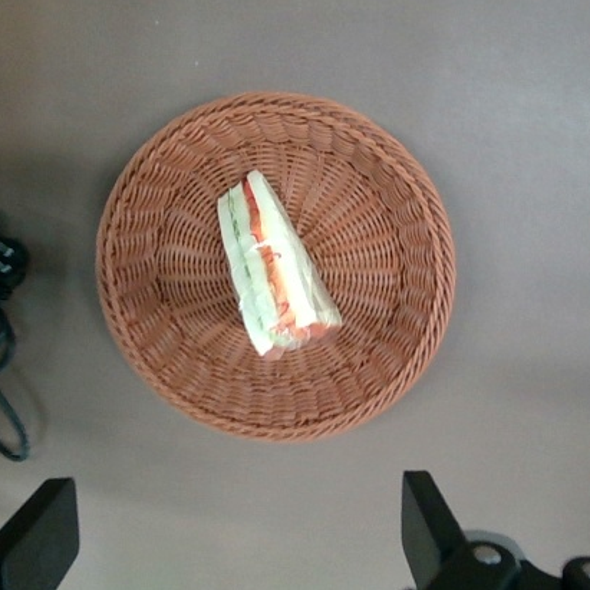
[request] Can the hand, opened 710 mm, get around the basket? Answer in JSON.
[reply] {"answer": true}
[request] Do you think the basket or the sandwich is closer to the camera? Answer in JSON.
[reply] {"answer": "sandwich"}
